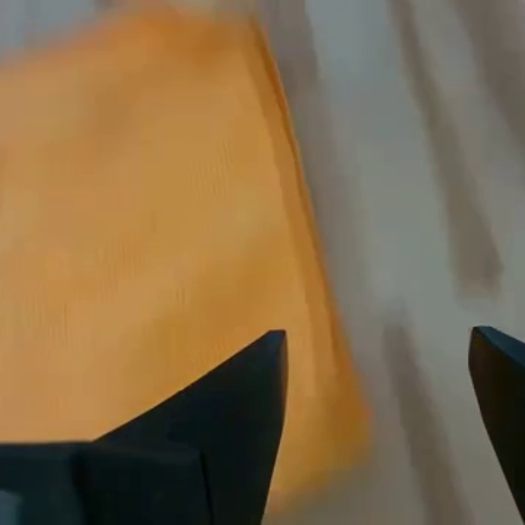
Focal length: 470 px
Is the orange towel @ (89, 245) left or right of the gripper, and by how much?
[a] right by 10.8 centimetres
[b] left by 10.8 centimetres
b
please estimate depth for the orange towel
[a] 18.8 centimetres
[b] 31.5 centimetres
a
